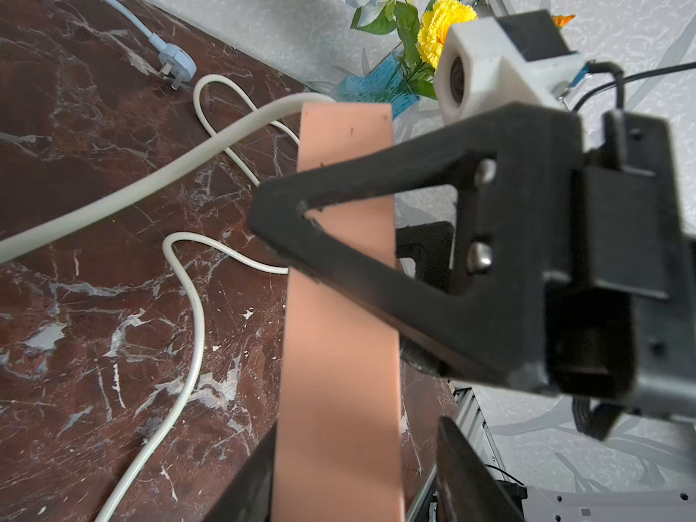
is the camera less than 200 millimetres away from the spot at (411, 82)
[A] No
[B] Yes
A
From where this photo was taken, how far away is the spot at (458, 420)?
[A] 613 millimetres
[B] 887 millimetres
A
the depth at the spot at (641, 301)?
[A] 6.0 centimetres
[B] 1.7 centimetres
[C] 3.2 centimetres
A
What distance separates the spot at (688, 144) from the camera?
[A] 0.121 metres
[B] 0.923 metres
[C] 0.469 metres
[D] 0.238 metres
C
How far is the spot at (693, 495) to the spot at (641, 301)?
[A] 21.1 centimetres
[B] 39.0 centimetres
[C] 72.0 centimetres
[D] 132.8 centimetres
B
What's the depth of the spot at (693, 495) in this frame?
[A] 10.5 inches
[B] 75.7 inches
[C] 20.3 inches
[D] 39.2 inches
A
